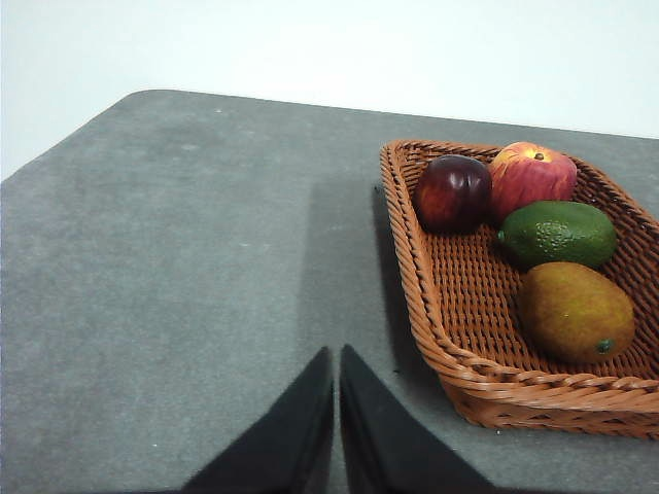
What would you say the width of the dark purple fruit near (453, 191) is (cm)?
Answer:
6.0cm
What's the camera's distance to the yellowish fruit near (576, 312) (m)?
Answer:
I'd say 0.255m.
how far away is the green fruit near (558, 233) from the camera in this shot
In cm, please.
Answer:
It's roughly 32.7cm from the lens.
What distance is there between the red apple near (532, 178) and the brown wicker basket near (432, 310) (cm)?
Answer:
Best guess: 19.5cm.
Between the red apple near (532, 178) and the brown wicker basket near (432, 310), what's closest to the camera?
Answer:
Looks like the brown wicker basket.
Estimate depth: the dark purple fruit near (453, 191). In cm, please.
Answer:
I'd estimate 36.6cm.
